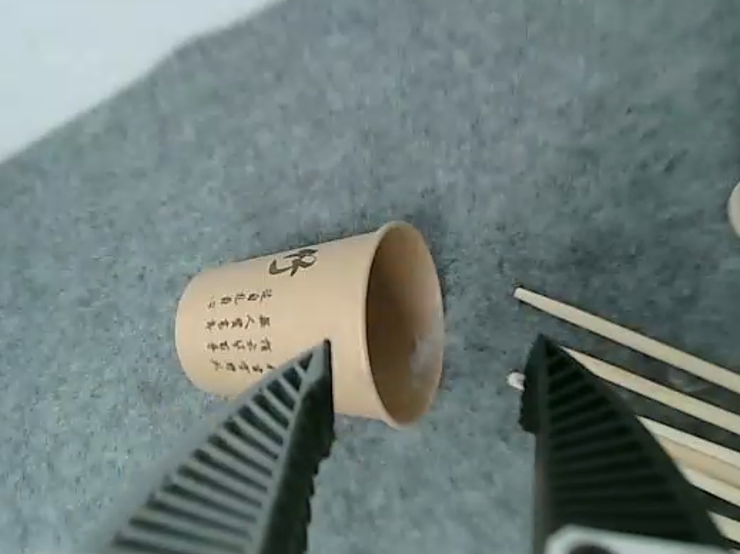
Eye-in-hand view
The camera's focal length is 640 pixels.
camera-to-point at (686, 30) distance (centimeters) = 26.2
the point at (314, 14) compared to the point at (538, 278), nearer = point at (538, 278)
depth order the point at (275, 473) vs the point at (737, 197) - farther = point at (737, 197)
the point at (263, 244) depth (centimeters) = 31.1
measured depth of the point at (666, 299) (centimeters) = 23.5
true distance the point at (275, 473) to the point at (737, 197) (centimeters) = 21.0
Distance (the point at (666, 299), the point at (314, 14)) (centimeters) = 23.1
